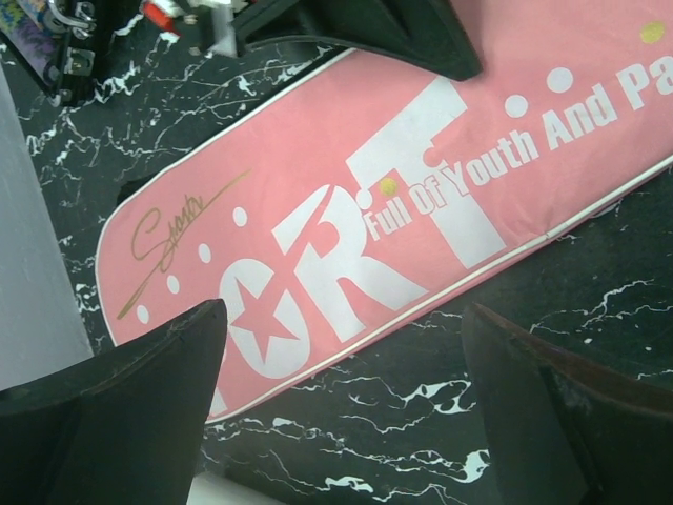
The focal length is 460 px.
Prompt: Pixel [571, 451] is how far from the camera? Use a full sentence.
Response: From the lens, pixel [571, 451] is about 75 mm away.

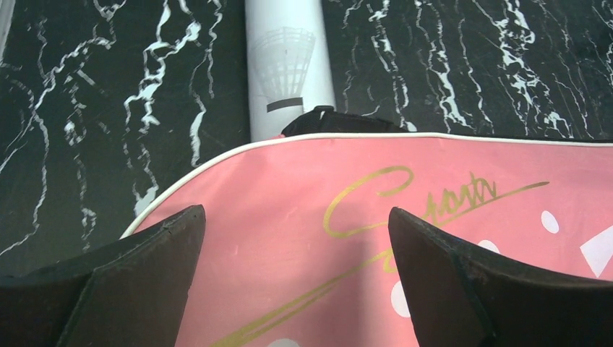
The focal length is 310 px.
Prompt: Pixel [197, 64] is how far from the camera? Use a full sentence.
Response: From the lens, pixel [197, 64] is about 275 mm away.

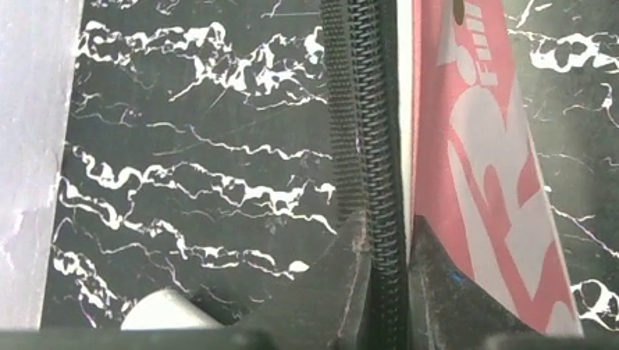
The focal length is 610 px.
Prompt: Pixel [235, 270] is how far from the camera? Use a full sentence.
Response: From the lens, pixel [235, 270] is about 543 mm away.

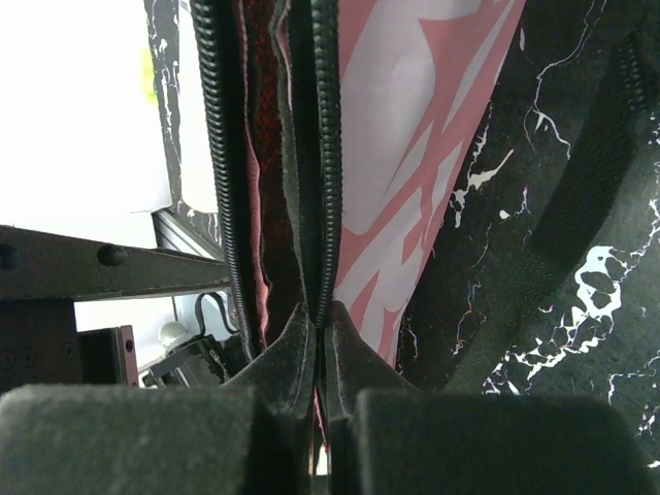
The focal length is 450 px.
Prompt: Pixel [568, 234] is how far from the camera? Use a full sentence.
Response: From the lens, pixel [568, 234] is about 243 mm away.

